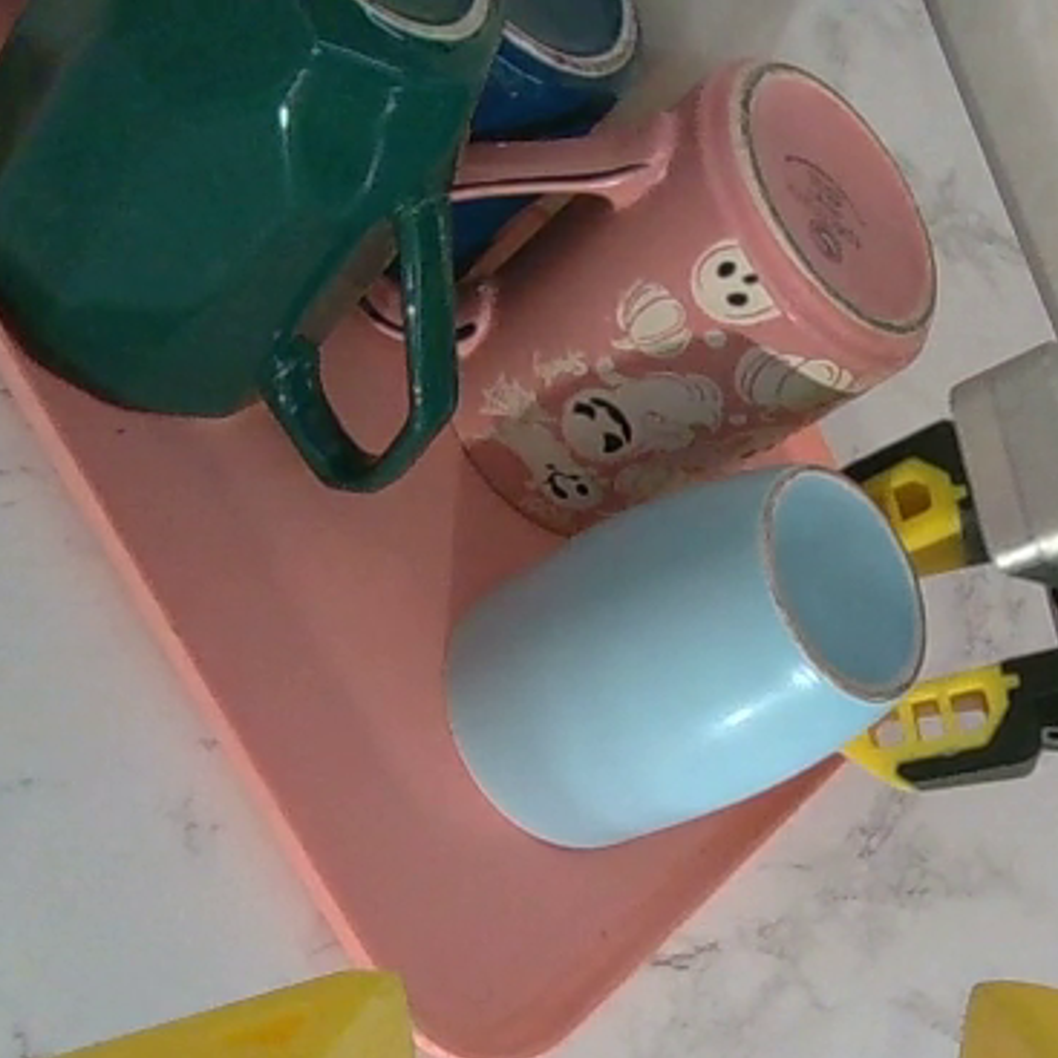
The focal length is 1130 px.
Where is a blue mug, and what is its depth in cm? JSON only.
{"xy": [658, 676], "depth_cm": 25.4}
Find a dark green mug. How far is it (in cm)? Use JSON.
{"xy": [197, 171], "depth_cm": 20.2}
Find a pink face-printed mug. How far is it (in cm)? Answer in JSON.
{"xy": [713, 315], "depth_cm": 26.6}
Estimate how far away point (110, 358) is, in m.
0.24
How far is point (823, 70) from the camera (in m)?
0.56
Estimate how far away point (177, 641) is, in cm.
24.1
